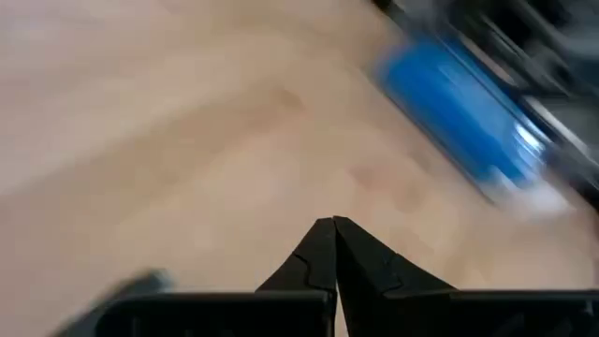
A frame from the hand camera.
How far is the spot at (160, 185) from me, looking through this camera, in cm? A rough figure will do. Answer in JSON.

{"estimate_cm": 19}

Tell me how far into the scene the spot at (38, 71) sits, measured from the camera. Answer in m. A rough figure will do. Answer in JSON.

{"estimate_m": 0.19}

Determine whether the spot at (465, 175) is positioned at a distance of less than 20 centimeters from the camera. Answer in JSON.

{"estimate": false}

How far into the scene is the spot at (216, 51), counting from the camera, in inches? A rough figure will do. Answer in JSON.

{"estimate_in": 11}

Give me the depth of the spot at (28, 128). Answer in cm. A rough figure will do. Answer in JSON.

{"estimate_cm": 17}

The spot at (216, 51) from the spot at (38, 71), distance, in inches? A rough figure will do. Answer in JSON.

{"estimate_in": 5}

